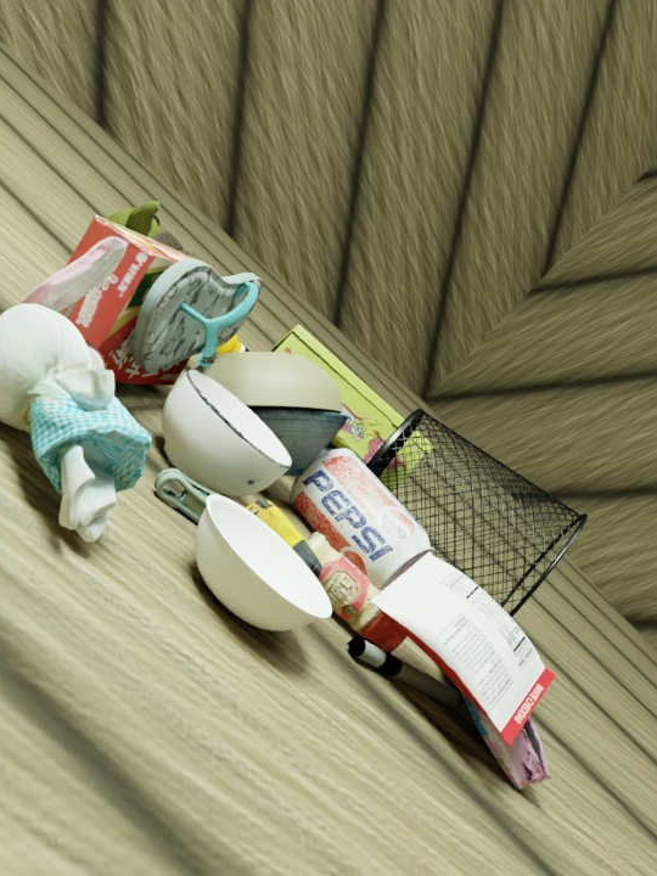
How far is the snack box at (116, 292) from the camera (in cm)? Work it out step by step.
Edges: (122, 225), (123, 384)
Actual size across the view ≈ 13.2 cm
Size in the image = √((123 - 122)² + (384 - 225)²) = 159 px
Focal length ≈ 1120 px
Distance from the camera = focal length · actual size / size in the image = 1120 · 13.2 / 159 = 93.0 cm
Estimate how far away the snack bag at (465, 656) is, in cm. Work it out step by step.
Edges: (403, 571), (535, 709)
Actual size across the view ≈ 14.9 cm
Size in the image = √((535 - 403)² + (709 - 571)²) = 191 px
Distance from the camera = focal length · actual size / size in the image = 1120 · 14.9 / 191 = 87.4 cm
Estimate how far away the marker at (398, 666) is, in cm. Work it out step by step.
Edges: (348, 643), (461, 706)
Actual size across the view ≈ 10.2 cm
Size in the image = √((461 - 348)² + (706 - 643)²) = 129 px
Distance from the camera = focal length · actual size / size in the image = 1120 · 10.2 / 129 = 88.6 cm
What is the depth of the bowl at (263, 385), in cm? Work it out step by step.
Edges: (201, 371), (333, 378)
Actual size across the view ≈ 12.1 cm
Size in the image = √((333 - 201)² + (378 - 371)²) = 132 px
Distance from the camera = focal length · actual size / size in the image = 1120 · 12.1 / 132 = 102.7 cm
